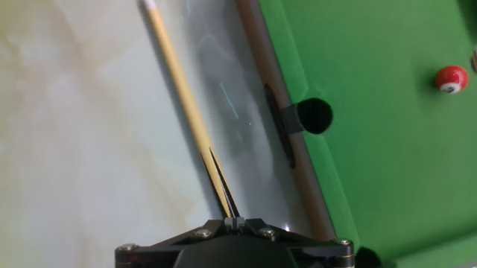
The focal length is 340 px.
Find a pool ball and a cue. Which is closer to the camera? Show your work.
Pool ball: pixel (452, 79), depth ~ 29.3 cm
Cue: pixel (189, 112), depth ~ 35.1 cm
Depths: 29.3 < 35.1
Answer: pool ball
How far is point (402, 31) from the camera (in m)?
0.31
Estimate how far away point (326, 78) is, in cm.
31.0
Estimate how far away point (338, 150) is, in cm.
31.0
